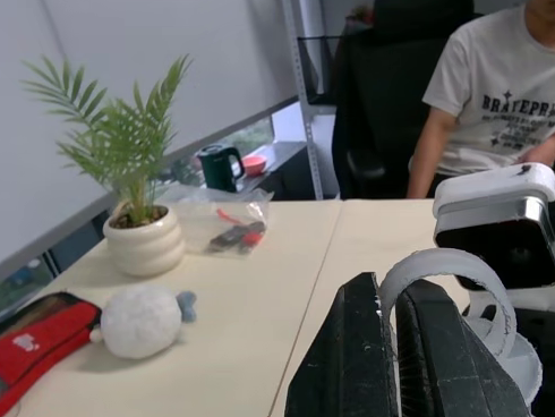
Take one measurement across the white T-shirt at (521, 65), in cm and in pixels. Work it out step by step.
Physical size ≈ 32.5 cm
Endpoints: (511, 9), (537, 144)
Size in the image = √((537 − 511)² + (144 − 9)²) = 137 px
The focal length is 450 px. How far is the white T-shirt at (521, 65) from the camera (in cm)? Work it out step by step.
Distance = focal length × physical size / size in the image = 450 × 32.5 / 137 = 106.8 cm
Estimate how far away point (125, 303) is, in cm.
44.5
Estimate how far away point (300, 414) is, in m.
0.064
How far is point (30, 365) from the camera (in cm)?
44.5
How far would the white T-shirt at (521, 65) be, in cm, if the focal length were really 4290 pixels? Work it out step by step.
Distance = focal length × physical size / size in the image = 4290 × 32.5 / 137 = 1017.7 cm
